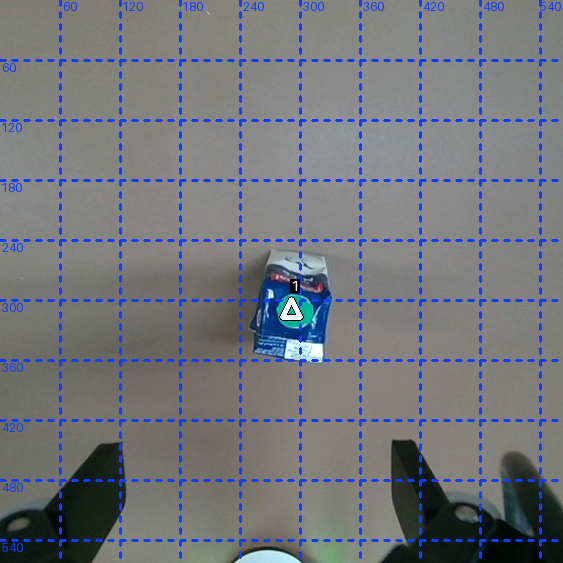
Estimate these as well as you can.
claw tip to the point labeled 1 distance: 272 millimeters
